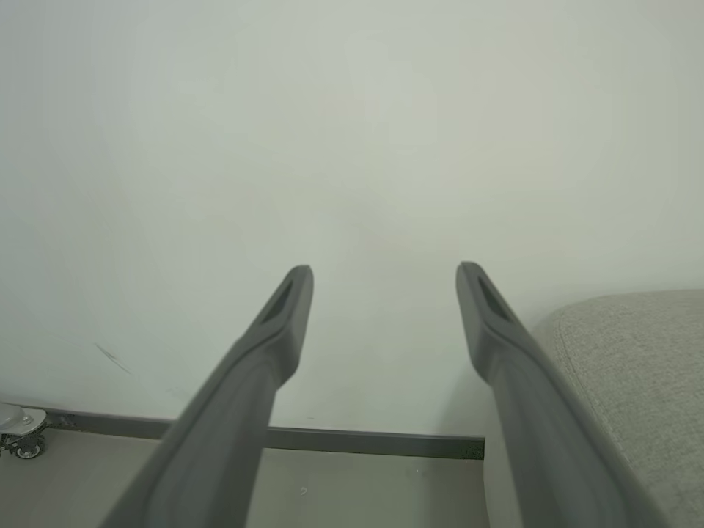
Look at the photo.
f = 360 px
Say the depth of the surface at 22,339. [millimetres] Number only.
522
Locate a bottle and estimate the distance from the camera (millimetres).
not in the image
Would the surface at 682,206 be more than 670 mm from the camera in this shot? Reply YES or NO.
NO
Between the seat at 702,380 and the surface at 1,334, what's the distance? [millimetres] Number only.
781
